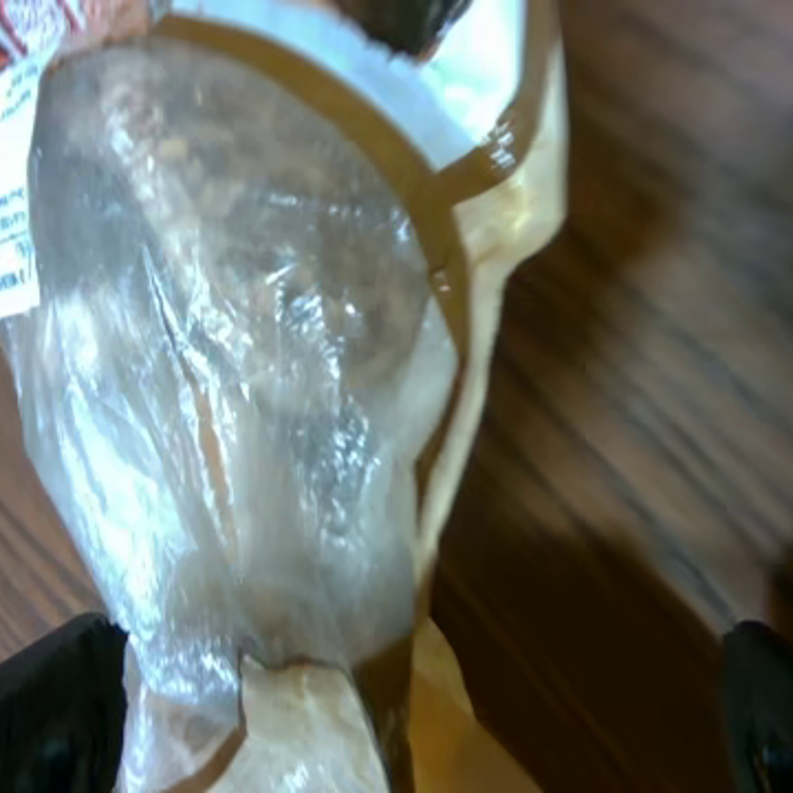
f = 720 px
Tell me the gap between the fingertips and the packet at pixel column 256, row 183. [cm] 6.4 cm
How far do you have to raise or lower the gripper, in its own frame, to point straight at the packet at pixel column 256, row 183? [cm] up by 5.9 cm
